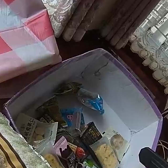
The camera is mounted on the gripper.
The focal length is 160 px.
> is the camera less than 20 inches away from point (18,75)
yes
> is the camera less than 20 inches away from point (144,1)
no
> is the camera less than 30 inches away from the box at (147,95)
yes
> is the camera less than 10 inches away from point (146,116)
no
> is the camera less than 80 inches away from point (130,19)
yes
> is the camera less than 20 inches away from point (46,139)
yes
